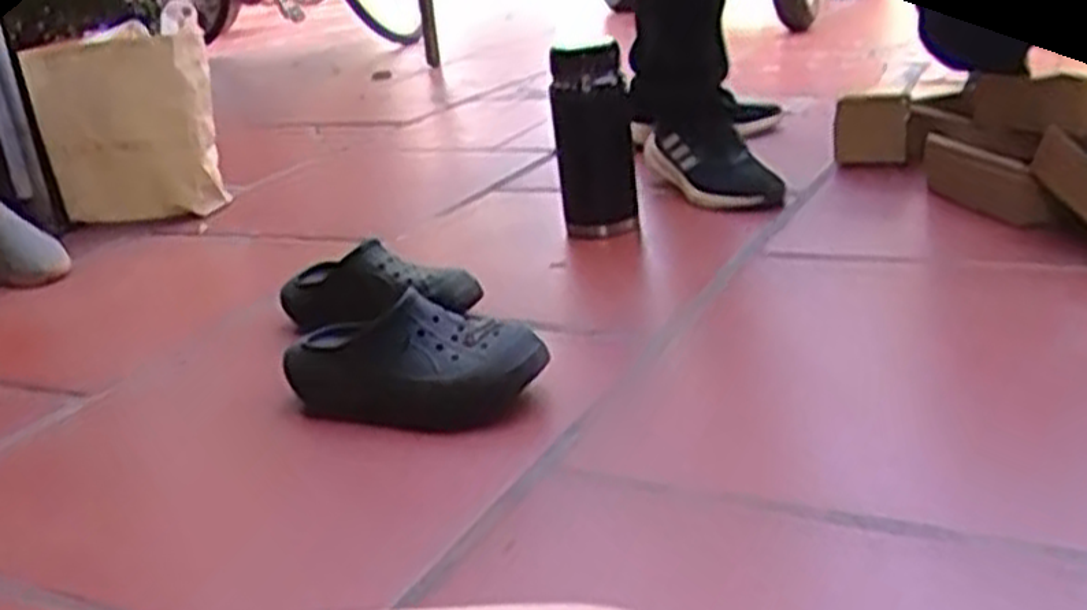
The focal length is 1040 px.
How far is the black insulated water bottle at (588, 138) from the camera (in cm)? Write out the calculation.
Edge pixels: (582, 42), (605, 238)
Actual span ≈ 24.4 cm
Span in pixels = √((605 − 582)² + (238 − 42)²) = 197 px
Depth = focal length × actual span / span in pixels = 1040 × 24.4 / 197 = 128.8 cm
